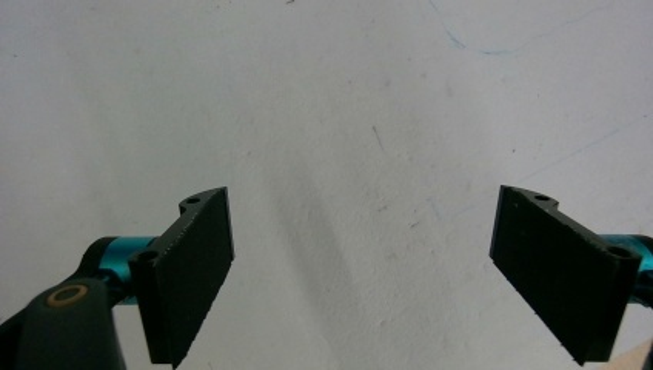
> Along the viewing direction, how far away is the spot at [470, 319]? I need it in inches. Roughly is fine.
About 8 inches from the camera.
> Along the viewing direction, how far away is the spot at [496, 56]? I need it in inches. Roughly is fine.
About 8 inches from the camera.
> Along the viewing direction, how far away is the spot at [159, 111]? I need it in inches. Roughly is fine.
About 7 inches from the camera.
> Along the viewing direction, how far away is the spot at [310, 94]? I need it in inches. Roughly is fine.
About 7 inches from the camera.
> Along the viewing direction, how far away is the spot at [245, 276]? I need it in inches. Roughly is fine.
About 7 inches from the camera.
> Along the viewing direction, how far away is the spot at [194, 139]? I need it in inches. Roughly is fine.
About 7 inches from the camera.
